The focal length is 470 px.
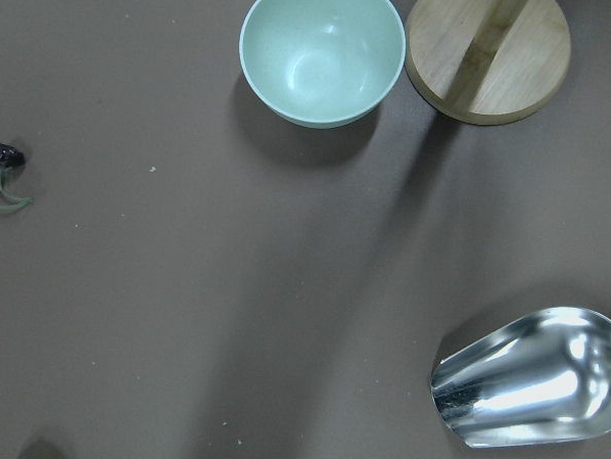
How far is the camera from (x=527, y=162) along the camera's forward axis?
415 millimetres

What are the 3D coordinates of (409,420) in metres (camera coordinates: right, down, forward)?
(0.084, 0.156, 0.383)

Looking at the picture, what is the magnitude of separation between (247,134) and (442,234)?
0.196 meters

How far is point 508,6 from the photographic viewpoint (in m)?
0.357

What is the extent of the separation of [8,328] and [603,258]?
20.26 inches

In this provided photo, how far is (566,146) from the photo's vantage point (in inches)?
16.34

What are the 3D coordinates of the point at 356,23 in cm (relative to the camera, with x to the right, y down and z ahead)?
(4.5, -18.2, 41.5)

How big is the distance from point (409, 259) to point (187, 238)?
0.638ft

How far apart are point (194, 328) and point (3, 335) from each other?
0.548 feet

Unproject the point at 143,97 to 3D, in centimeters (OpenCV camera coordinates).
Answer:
(-15.1, -12.3, 44.3)

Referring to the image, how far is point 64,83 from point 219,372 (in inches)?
12.03

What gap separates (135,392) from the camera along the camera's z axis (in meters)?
0.398

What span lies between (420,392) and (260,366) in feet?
0.440

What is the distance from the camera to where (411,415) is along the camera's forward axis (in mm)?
384

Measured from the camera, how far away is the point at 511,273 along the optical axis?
399 mm

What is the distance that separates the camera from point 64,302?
16.31 inches

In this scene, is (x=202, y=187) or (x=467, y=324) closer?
(x=467, y=324)

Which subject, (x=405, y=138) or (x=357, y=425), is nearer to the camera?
(x=357, y=425)

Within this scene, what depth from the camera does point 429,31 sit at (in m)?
0.428

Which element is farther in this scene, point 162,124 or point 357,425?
point 162,124

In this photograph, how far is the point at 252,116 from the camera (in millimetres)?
435
